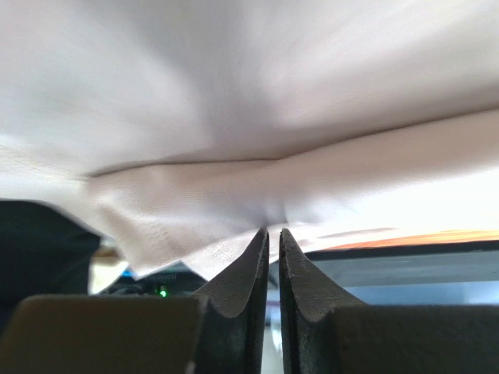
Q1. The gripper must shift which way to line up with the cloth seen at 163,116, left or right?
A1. Left.

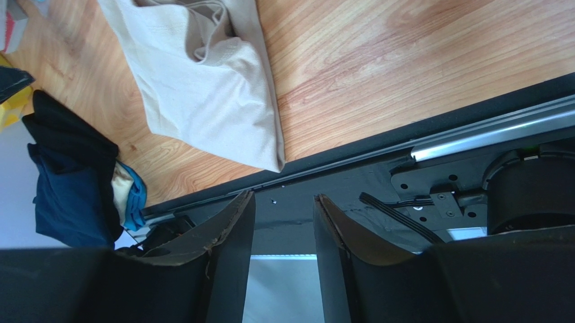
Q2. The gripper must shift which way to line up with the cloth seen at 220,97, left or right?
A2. Left.

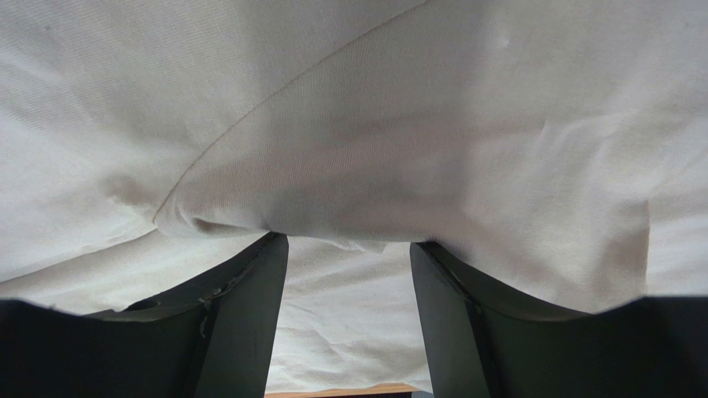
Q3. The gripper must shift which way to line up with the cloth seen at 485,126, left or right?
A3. Right.

